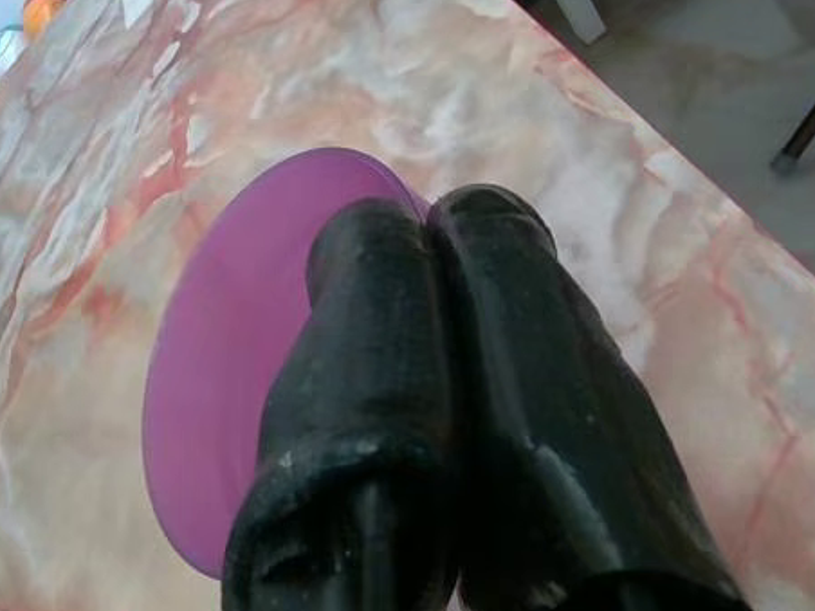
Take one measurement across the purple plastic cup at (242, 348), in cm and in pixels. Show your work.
Real size ≈ 8.5 cm
Edge pixels: (153, 507), (355, 151)
Apparent size = √((355 − 153)² + (507 − 151)²) = 409 px
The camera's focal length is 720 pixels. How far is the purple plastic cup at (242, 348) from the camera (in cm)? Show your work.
Depth = focal length × real size ÷ apparent size = 720 × 8.5 ÷ 409 = 15.0 cm
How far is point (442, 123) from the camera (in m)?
0.267
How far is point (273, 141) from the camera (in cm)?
34.3
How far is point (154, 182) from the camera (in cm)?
41.2
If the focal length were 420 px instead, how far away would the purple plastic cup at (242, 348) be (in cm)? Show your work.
Depth = focal length × real size ÷ apparent size = 420 × 8.5 ÷ 409 = 8.7 cm
